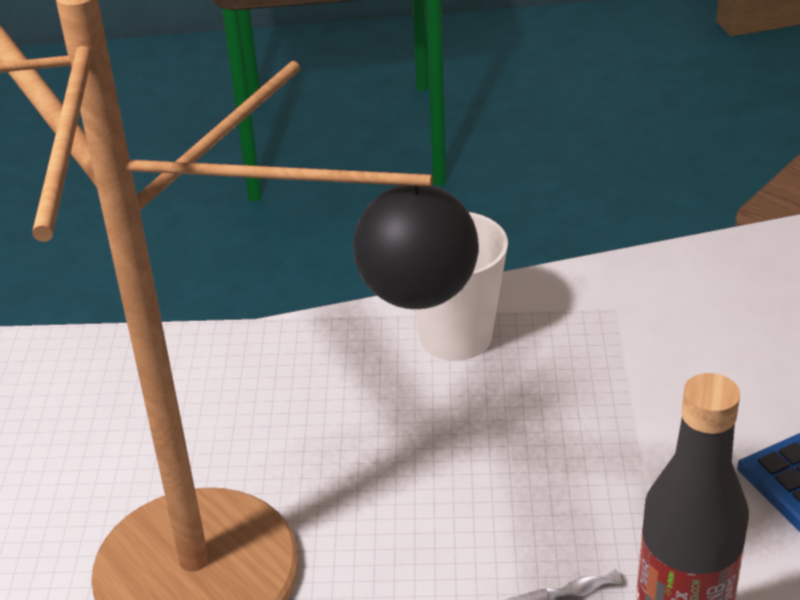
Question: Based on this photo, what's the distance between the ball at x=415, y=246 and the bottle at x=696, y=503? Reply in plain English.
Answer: From the ball at x=415, y=246 to the bottle at x=696, y=503 it is 0.226 metres.

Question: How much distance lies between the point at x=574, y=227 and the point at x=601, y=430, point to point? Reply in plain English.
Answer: The segment joining the point at x=574, y=227 and the point at x=601, y=430 has a length of 1.704 metres.

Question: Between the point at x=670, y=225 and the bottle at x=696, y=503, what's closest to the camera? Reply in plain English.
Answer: Of the two, the point at x=670, y=225 and the bottle at x=696, y=503, the one nearest the camera is the bottle at x=696, y=503.

